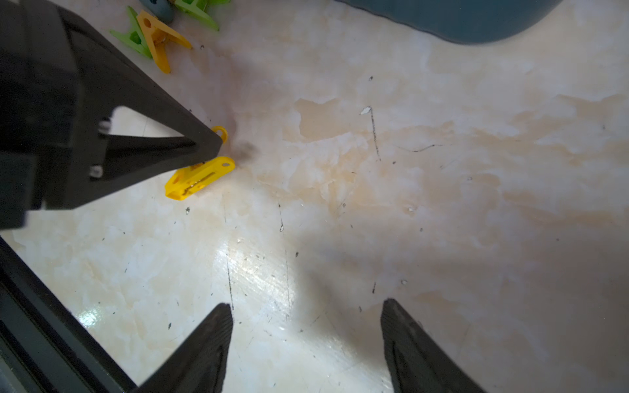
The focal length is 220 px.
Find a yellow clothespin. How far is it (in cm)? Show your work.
Position in the image: (191, 179)
Edge pixels: (165, 193), (227, 157)
Apparent span = sqrt((227 - 165)^2 + (193 - 157)^2) = 72 px
True span ≈ 5.0 cm
Distance = focal length * true span / apparent span = 220 * 5.0 / 72 = 15.3 cm
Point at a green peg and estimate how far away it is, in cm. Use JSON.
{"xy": [134, 40], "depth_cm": 19.4}
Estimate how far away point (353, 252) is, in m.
0.14
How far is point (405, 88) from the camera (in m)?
0.14
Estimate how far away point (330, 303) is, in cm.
13.8
